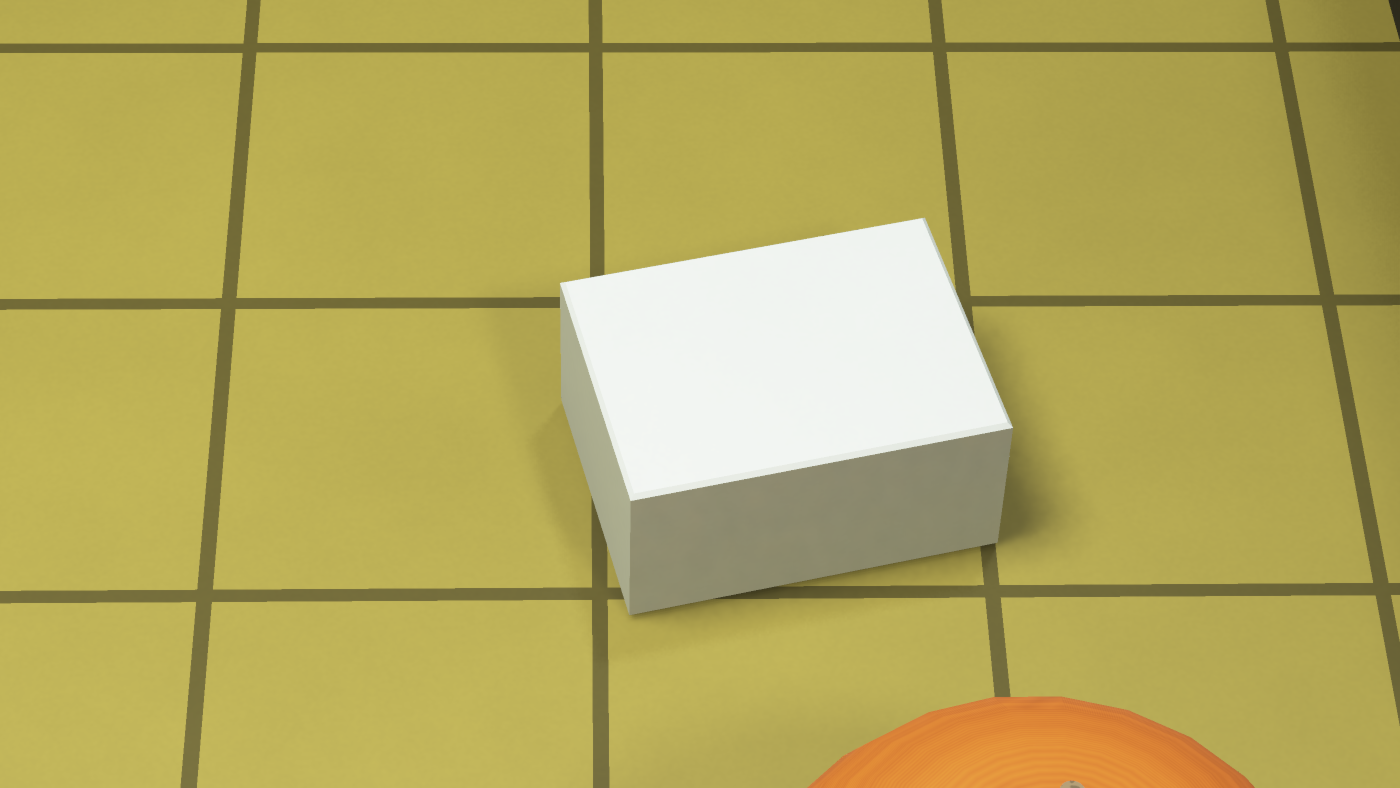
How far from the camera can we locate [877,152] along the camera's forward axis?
495 mm

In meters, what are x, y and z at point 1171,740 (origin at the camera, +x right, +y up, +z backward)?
(0.048, -0.035, -0.365)

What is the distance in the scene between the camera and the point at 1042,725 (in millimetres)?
363

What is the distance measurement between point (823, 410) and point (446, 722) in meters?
0.06

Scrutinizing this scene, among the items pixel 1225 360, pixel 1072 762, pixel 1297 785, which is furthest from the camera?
pixel 1225 360

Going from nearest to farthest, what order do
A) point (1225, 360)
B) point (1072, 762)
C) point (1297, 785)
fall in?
point (1072, 762) < point (1297, 785) < point (1225, 360)

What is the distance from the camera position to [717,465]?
0.43 metres

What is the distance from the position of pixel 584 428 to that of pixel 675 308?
1.9 cm

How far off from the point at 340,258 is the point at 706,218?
1.95 inches

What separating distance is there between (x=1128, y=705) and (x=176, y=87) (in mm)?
162

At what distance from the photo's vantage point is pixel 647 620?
0.44 m

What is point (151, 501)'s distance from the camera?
45.2 cm

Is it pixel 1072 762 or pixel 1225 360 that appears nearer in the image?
pixel 1072 762

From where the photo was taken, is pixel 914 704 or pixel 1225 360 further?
pixel 1225 360

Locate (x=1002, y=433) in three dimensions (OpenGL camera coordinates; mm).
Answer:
(36, -5, -433)

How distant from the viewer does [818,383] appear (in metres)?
0.44

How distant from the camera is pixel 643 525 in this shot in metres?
0.43

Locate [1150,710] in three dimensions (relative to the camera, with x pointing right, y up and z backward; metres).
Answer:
(0.054, -0.038, -0.434)

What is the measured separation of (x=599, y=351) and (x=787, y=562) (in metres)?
0.04

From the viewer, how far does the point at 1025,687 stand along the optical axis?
43.6cm

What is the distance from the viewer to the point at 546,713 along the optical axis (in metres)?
0.43

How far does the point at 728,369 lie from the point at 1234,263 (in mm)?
83

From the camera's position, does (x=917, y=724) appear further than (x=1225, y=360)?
No
